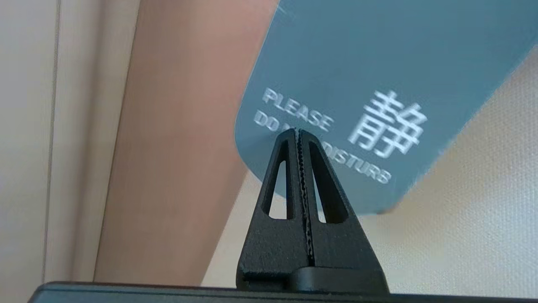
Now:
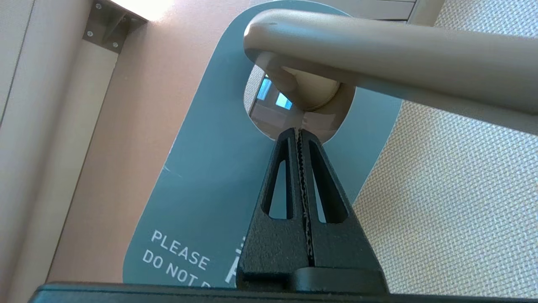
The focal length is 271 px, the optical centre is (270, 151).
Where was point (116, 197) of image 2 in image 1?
[172, 95]
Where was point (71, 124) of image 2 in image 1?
[109, 16]
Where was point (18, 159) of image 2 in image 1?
[66, 54]
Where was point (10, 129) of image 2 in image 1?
[53, 18]
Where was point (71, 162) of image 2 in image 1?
[113, 61]
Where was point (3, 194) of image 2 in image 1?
[58, 92]
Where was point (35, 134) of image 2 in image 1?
[78, 26]
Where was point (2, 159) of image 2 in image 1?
[51, 53]
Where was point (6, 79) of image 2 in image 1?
out of view
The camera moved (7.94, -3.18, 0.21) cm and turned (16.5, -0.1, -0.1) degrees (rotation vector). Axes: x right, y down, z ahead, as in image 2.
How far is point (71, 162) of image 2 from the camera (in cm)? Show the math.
In image 1: (113, 61)
Lens distortion: small
Without the rotation = (113, 61) rotated by (-16.5, 0.1, 0.1) degrees = (122, 142)
Disparity in x = 122 − 71 = 51 px
Pixels from centre = 122 − 270 = -148 px
Depth = (focal length × move right − pixels from centre × move ahead) / disparity = (271 × 7.94 − (-148) × 0.21) / 51 = (2151.74 − (-31.08)) / 51 = 2182.82 / 51 = 42.8 cm
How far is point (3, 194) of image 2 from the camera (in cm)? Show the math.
In image 1: (58, 92)
Lens distortion: small
Without the rotation = (58, 92) rotated by (-16.5, 0.1, 0.1) degrees = (63, 171)
Disparity in x = 63 − 3 = 60 px
Pixels from centre = 63 − 270 = -207 px
Depth = (focal length × move right − pixels from centre × move ahead) / disparity = (271 × 7.94 − (-207) × 0.21) / 60 = (2151.74 − (-43.47)) / 60 = 2195.21 / 60 = 36.6 cm
